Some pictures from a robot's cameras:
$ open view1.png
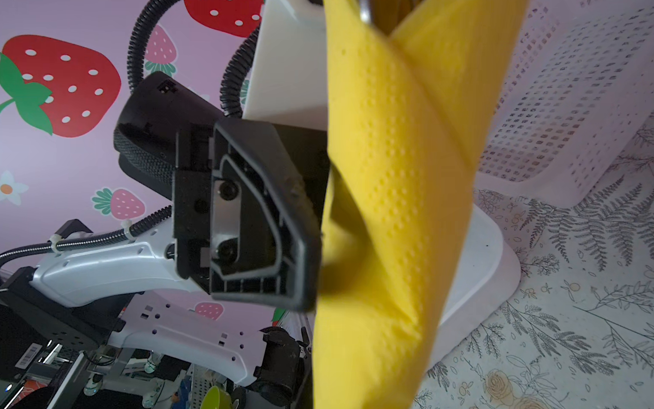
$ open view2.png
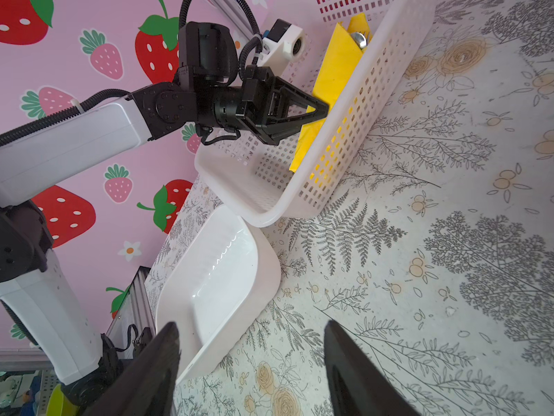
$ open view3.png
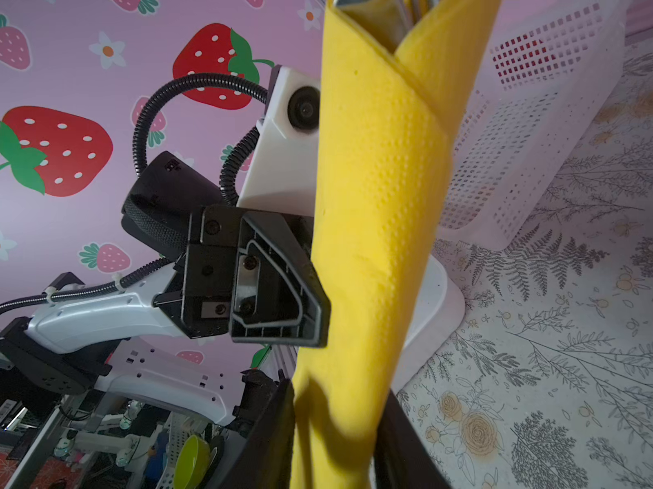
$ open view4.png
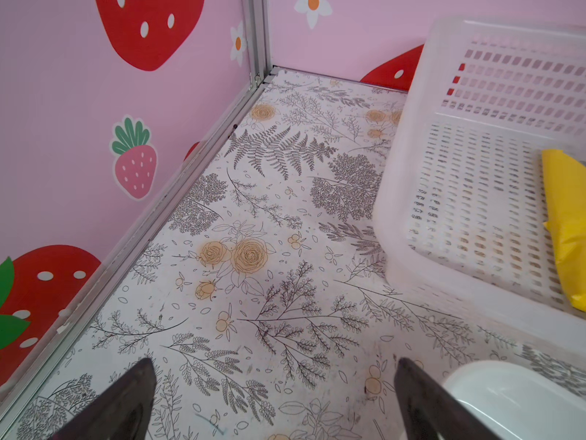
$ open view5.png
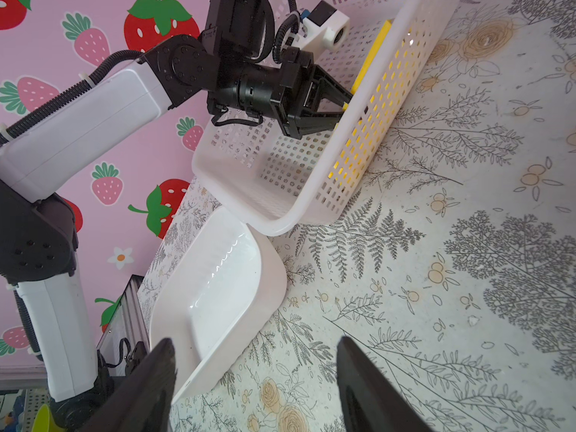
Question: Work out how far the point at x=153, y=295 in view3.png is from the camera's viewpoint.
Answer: 267 mm from the camera.

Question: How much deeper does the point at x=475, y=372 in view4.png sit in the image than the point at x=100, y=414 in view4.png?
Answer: I'd say 86 mm.

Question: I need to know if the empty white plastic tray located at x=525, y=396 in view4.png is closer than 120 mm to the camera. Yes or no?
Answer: No.

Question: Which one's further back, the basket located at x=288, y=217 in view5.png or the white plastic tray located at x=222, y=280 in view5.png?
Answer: The white plastic tray.

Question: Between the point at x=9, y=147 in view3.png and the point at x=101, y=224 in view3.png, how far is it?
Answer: About 196 mm, straight-line.

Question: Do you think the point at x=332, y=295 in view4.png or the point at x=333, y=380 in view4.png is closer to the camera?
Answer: The closer one is the point at x=333, y=380 in view4.png.

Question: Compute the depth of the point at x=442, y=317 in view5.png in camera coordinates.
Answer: About 226 mm from the camera.

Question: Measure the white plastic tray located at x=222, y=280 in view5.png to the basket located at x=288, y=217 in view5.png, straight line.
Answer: About 244 mm, straight-line.

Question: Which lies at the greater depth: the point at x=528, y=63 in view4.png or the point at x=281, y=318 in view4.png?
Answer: The point at x=528, y=63 in view4.png, I'd say.

